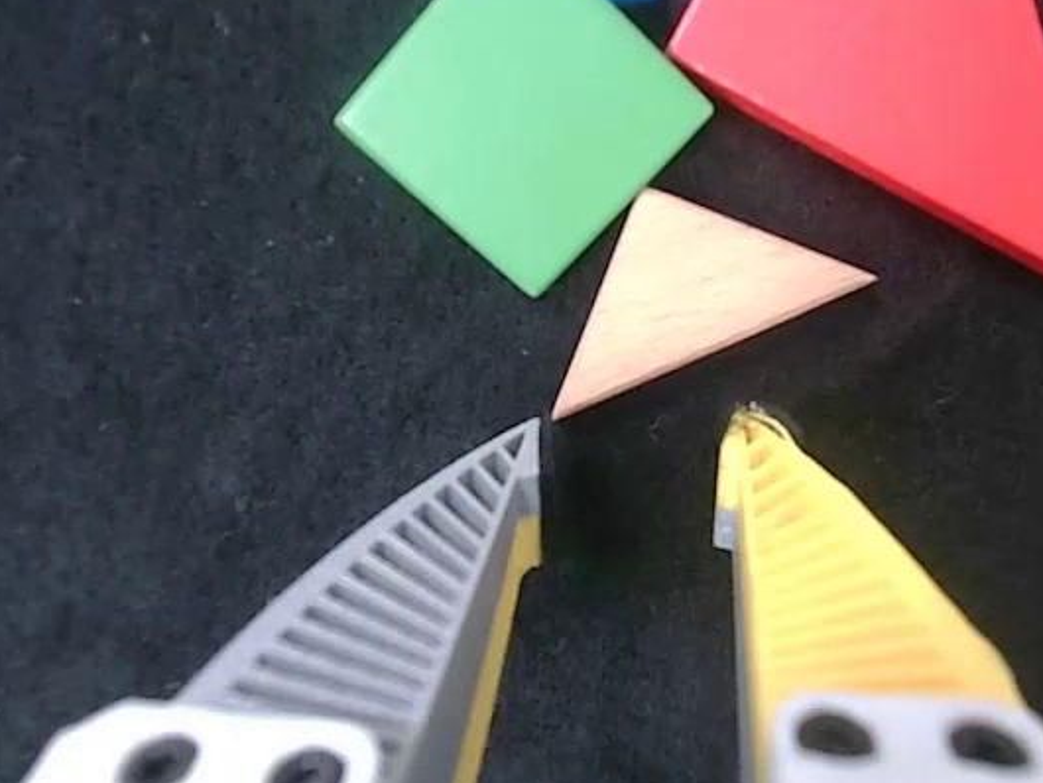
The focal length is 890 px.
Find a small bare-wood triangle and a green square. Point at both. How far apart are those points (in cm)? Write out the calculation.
Small bare-wood triangle: at (687, 313), depth: about 12.1 cm
Green square: at (524, 126), depth: about 11.6 cm
Difference across the image: about 3.3 cm
Depth difference = 12.1 - 11.6 = 0.5 cm
Total distance = sqrt(difference across the image^2 + depth difference^2) = sqrt(3.3^2 + 0.5^2) = 3.3 cm
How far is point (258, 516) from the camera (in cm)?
13.0
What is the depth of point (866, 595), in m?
0.092
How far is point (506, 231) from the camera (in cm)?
11.9
